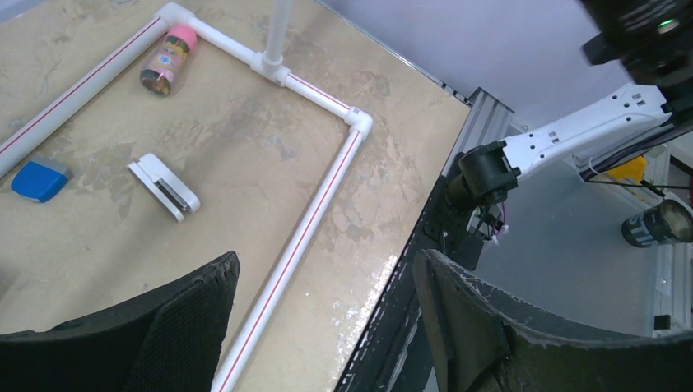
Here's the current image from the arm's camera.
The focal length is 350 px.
Q: nearer the camera? the point at (x=460, y=215) or the point at (x=33, y=248)
Tell me briefly.
A: The point at (x=33, y=248), I think.
Q: Tell me the distance from the camera to the point at (x=36, y=313). Answer in a sentence.
A: That's 40.8 cm.
Q: Depth estimate for the point at (x=320, y=125), please. Tell me briefly.
A: About 62.9 cm.
Q: Give me the range from the camera to the point at (x=127, y=362). Tell me briefly.
A: 7.2 cm from the camera.
Q: How far back from the lens is the point at (x=400, y=308)? Tell me briefly.
A: 53.4 cm or so.
Q: Tell me the distance from the camera to the point at (x=357, y=32). Answer in a sentence.
A: The depth is 75.4 cm.
